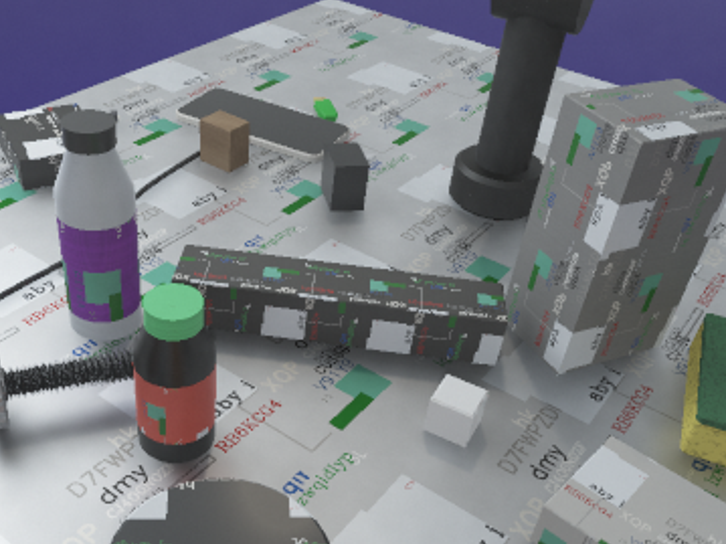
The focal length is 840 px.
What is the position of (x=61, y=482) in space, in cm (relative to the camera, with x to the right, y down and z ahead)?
(-15.9, 11.1, 42.1)

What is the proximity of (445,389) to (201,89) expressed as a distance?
488mm

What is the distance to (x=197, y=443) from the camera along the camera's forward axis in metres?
0.441

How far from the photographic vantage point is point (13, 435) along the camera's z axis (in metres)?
0.443

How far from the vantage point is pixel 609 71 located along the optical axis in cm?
279.5

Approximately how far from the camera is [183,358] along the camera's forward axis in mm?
406

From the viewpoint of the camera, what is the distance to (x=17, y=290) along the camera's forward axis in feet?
1.788

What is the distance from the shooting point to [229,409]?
1.580ft

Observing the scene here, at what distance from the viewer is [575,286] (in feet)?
1.690

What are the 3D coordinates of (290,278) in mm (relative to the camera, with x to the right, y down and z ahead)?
(-47, 4, 535)

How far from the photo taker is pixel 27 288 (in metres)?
0.551

